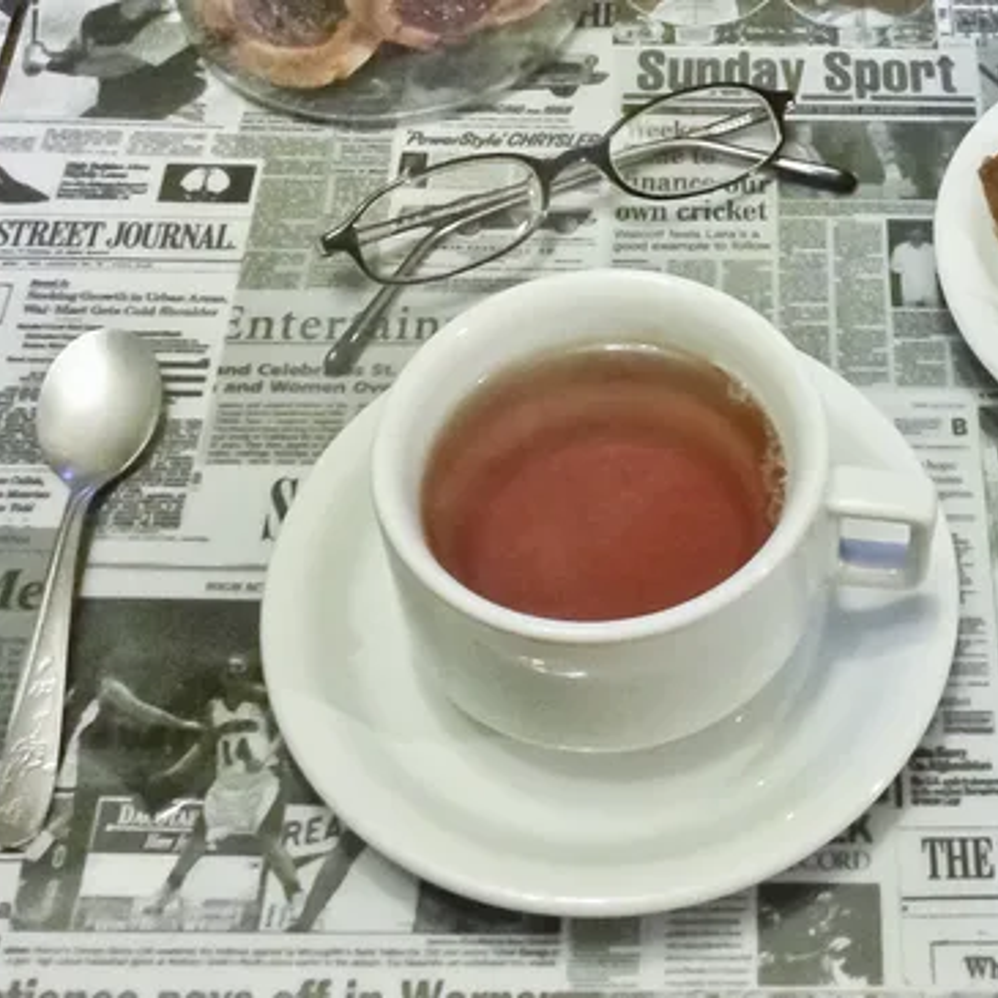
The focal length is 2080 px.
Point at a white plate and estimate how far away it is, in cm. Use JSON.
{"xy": [591, 799], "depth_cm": 42.9}
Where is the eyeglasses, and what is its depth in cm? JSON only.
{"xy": [529, 184], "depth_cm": 55.4}
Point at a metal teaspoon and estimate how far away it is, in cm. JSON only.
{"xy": [83, 455], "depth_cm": 49.7}
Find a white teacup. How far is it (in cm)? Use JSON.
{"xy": [663, 643], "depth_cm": 39.5}
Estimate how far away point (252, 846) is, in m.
0.447
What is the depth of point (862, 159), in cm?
57.0
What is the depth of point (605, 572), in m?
0.419
